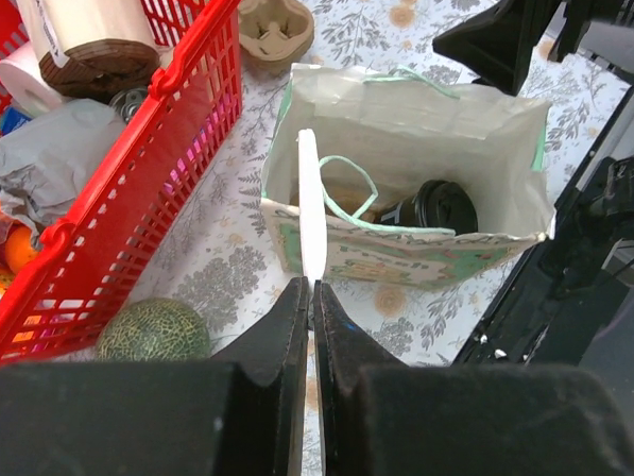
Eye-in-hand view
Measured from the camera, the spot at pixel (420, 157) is 411mm away.
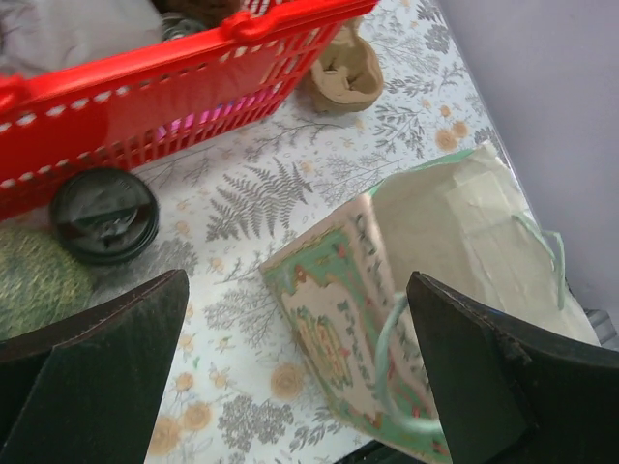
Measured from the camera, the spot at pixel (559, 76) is 579mm away.
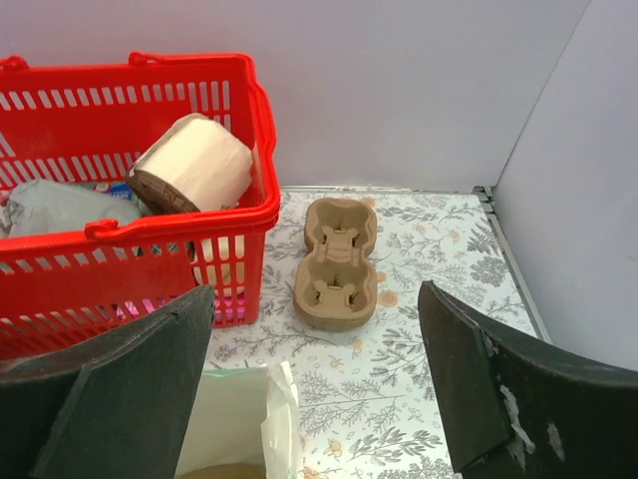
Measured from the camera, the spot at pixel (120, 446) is 81mm away.
